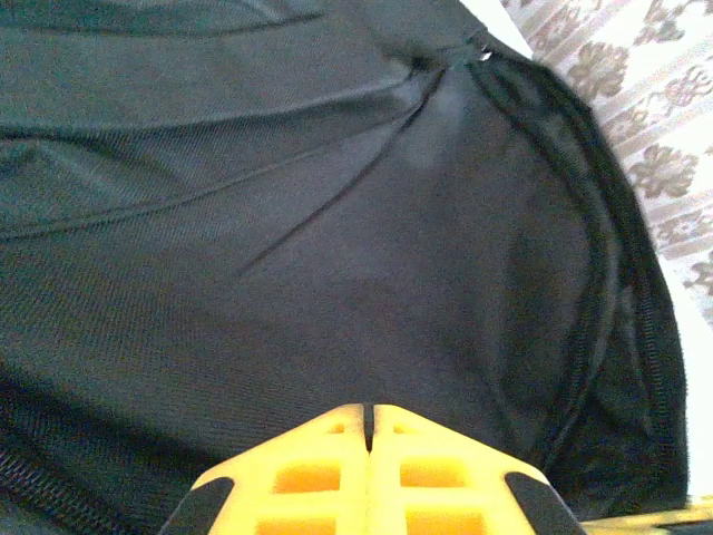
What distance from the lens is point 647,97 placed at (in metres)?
0.478

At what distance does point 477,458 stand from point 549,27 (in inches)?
23.32

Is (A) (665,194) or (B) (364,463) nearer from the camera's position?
(B) (364,463)

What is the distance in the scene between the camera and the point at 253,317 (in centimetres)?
16.8

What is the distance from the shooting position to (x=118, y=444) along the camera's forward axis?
128 mm

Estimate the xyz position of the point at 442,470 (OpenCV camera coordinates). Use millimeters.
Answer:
(14, 34, 72)

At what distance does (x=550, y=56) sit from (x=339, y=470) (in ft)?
1.968

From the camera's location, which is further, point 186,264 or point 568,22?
point 568,22

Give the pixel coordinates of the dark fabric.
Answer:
[335,223]

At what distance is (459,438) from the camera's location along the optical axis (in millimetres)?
75

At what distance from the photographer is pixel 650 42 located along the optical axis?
1.488 ft

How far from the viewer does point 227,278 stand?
169 millimetres

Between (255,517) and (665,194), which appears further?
(665,194)

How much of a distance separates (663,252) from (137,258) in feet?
1.967

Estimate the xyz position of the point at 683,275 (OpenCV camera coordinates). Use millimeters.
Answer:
(401, 9, 533)

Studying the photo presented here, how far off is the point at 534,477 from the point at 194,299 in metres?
0.130

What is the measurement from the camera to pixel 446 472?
0.072 metres

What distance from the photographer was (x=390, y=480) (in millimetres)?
63
